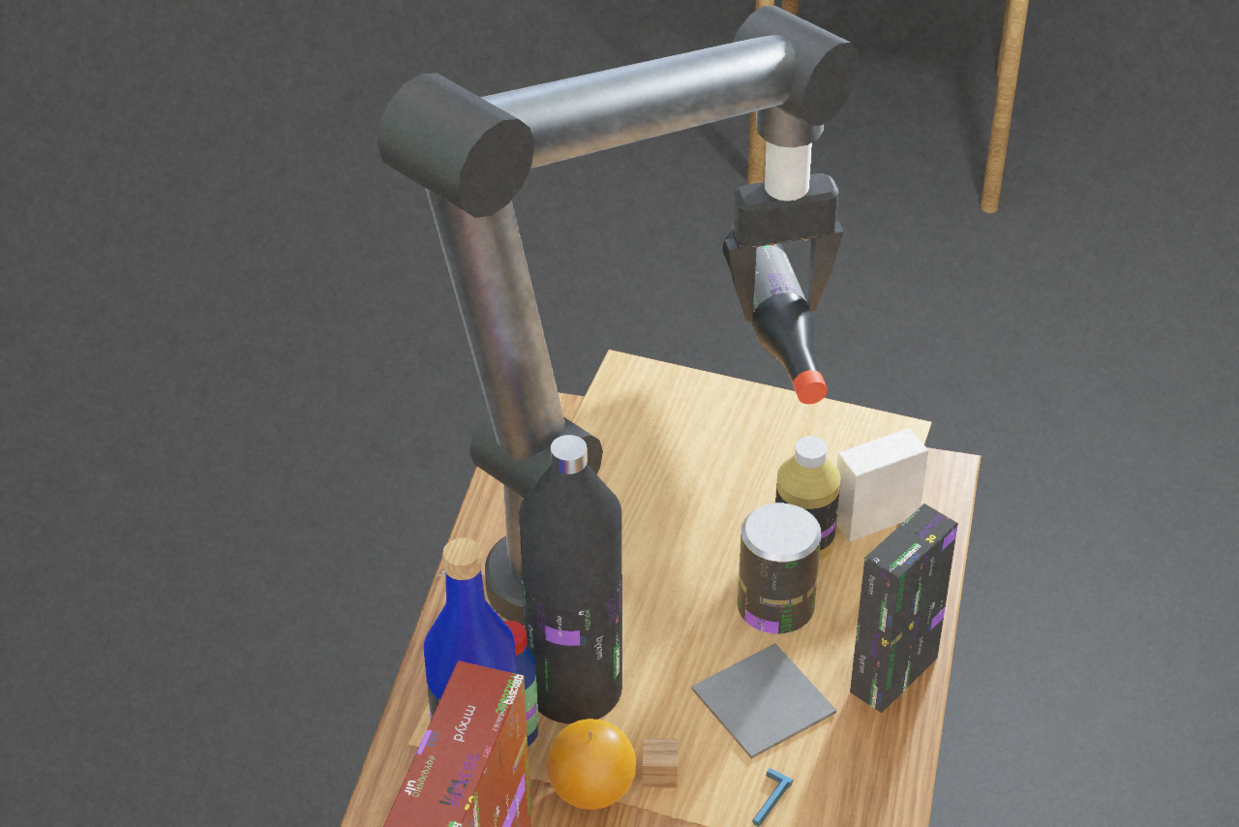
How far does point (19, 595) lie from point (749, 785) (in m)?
1.346

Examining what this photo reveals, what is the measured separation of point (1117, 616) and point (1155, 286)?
69.5 cm

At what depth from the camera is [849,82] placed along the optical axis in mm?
1991

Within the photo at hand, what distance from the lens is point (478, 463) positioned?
1.982 m

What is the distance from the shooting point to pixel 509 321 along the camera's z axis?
1.793 metres

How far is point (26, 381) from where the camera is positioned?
322.0cm

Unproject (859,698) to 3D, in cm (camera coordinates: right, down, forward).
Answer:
(22.1, 26.3, 200.9)

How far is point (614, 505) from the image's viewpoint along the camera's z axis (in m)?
1.847

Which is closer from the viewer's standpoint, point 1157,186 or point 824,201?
point 824,201

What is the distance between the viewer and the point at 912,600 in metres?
1.919

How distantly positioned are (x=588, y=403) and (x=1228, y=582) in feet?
3.568

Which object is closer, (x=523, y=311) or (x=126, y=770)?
(x=523, y=311)

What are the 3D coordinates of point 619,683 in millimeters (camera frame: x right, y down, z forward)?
(0, 246, 1989)

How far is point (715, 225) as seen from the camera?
348.2cm

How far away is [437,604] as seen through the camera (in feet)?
6.867

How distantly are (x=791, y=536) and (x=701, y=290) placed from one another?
1.396 metres

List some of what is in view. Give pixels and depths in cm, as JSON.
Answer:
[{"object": "can", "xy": [778, 567], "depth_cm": 199.4}]

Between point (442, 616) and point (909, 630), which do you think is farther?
point (909, 630)
